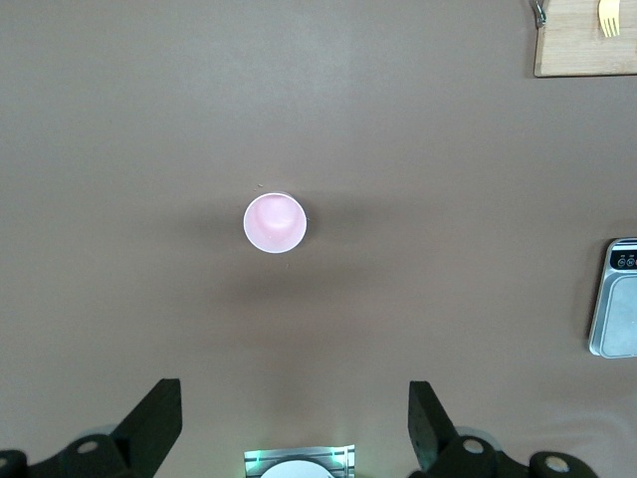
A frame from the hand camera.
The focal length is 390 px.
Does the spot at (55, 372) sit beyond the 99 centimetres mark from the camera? Nope.
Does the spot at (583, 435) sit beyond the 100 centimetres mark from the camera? Nope.
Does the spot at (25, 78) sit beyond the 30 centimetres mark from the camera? Yep.
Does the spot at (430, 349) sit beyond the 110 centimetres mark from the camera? Nope.
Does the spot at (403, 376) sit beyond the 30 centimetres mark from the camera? Yep.
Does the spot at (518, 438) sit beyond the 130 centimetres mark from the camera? Nope.
